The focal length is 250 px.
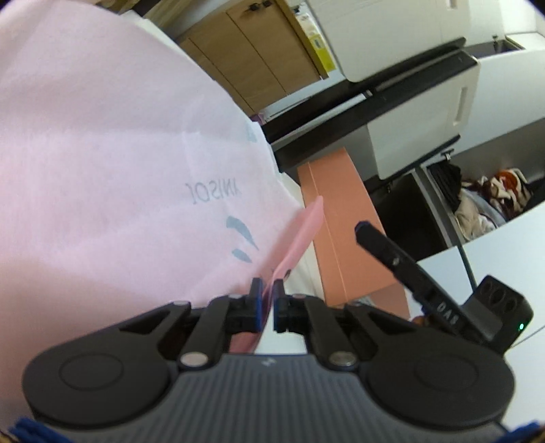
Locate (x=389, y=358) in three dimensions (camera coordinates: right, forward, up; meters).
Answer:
(0.033, 0.057, -0.036)

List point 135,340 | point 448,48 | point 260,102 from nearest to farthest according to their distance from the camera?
point 135,340
point 448,48
point 260,102

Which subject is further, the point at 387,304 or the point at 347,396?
the point at 387,304

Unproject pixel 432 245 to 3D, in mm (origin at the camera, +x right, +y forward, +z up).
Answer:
(533, 704, -59)

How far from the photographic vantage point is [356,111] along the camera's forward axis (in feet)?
1.309

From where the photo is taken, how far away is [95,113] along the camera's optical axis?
0.110 meters

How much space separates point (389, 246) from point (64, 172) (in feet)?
0.714

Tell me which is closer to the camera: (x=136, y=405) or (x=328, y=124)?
(x=136, y=405)

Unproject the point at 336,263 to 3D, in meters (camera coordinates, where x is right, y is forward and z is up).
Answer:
(0.108, 0.401, -0.060)

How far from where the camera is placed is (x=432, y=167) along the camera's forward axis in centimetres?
77.0

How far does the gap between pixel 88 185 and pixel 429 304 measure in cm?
22.7

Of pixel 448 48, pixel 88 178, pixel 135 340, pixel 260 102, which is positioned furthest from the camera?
pixel 260 102

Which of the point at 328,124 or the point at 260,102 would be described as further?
the point at 260,102

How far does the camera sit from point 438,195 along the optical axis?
2.356 feet

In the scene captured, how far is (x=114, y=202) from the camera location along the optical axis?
4.42 inches

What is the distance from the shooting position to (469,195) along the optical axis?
766 mm

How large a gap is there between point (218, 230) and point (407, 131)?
0.506m

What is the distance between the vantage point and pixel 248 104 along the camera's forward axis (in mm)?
885

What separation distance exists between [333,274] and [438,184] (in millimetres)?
635

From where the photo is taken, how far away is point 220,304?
0.327ft

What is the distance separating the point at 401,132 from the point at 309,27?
20.58 inches

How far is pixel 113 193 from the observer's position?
113mm

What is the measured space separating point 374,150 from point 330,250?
10.35 inches
